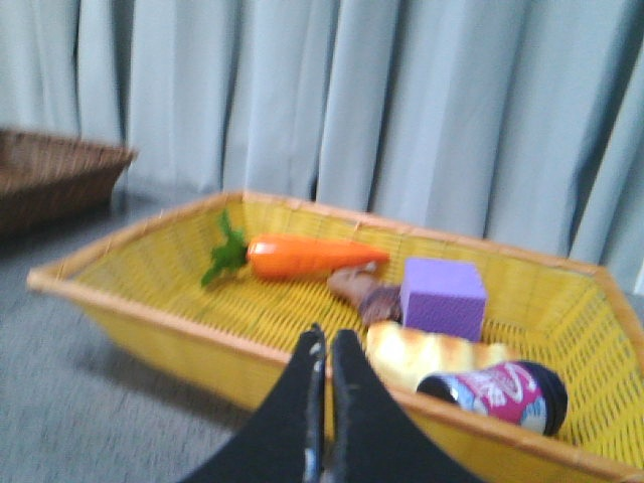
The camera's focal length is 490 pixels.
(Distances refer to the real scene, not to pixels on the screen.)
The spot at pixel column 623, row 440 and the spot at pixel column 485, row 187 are 0.404 meters apart.
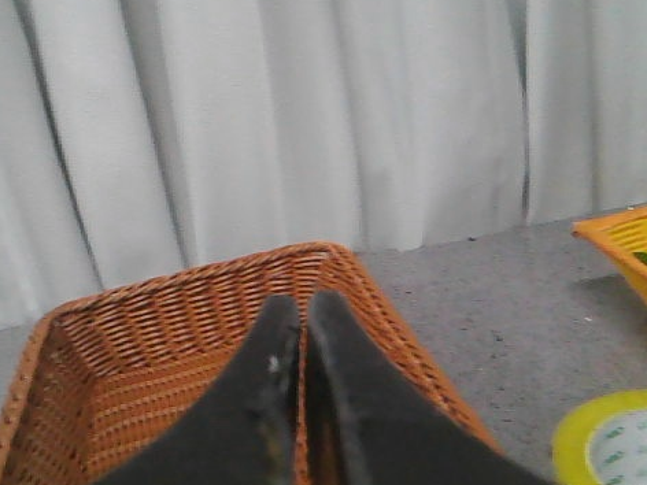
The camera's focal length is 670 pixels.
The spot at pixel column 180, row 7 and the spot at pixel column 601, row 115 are 0.440 meters apart.
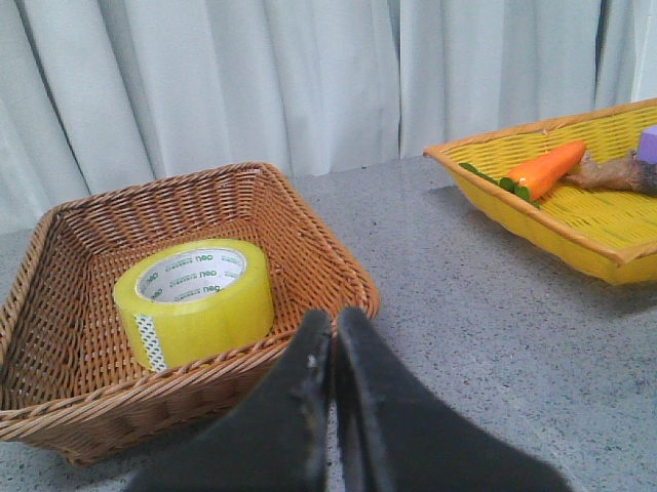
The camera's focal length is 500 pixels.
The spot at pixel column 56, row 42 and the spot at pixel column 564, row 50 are 0.694 meters apart.
